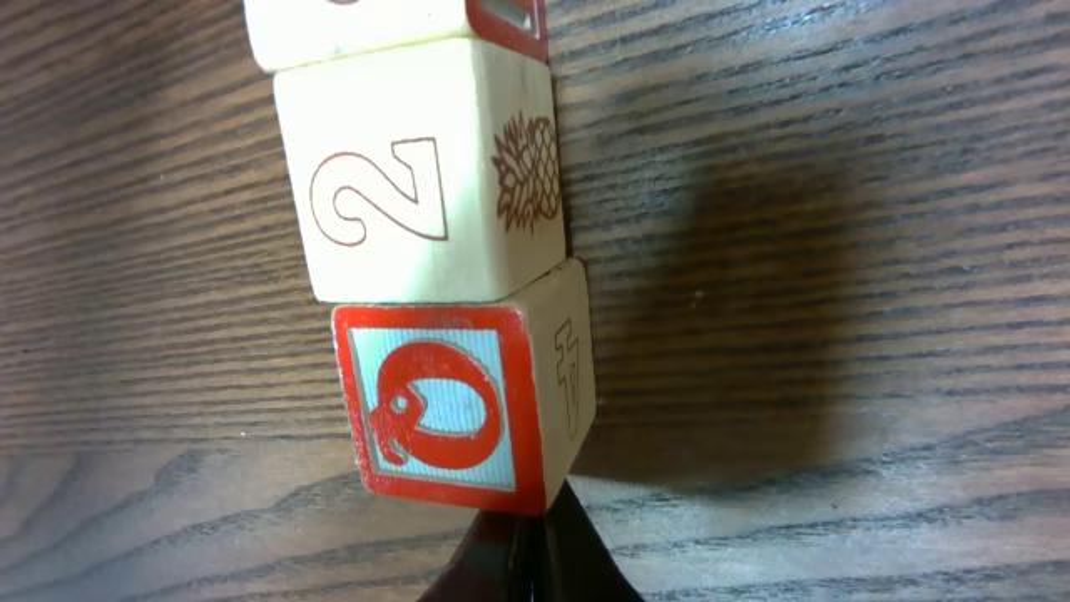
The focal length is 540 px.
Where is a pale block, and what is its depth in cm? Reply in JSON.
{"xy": [306, 32], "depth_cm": 6.4}
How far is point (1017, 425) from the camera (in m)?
0.08
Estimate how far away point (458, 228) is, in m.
0.07
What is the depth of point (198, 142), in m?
0.11
